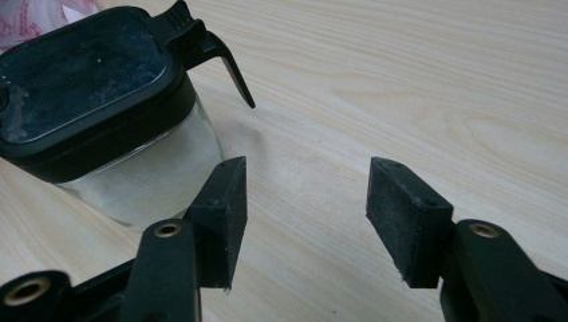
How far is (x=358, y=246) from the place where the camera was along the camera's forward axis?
0.513 feet

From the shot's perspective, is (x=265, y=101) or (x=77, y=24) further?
(x=265, y=101)

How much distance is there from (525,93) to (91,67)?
25.9cm

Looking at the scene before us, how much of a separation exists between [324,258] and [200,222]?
100 mm

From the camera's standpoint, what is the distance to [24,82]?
118mm

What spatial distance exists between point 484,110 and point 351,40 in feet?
0.378

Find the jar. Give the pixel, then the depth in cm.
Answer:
[114, 126], 10.7 cm

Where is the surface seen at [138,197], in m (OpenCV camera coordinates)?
(-0.071, 0.018, 0.142)

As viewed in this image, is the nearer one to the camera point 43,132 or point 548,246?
point 43,132

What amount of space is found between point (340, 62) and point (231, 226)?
0.194 metres

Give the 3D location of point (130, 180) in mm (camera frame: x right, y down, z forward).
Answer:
(-69, 9, 131)

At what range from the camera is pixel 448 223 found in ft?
0.227

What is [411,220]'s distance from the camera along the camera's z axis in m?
0.073

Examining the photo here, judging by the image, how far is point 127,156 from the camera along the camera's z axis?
4.70 inches

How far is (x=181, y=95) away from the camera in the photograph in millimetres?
117

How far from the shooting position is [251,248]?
0.161m

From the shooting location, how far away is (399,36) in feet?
0.799

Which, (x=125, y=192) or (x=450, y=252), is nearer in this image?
(x=450, y=252)
